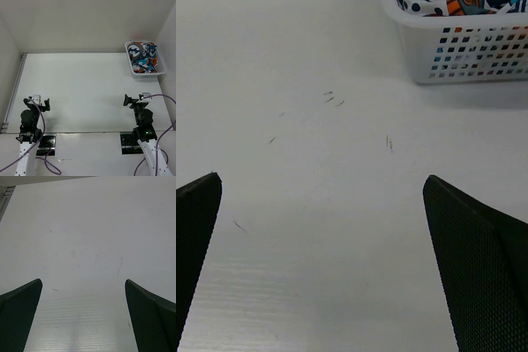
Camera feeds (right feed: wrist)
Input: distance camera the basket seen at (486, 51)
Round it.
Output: Roughly 34 cm
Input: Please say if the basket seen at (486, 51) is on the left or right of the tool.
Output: Right
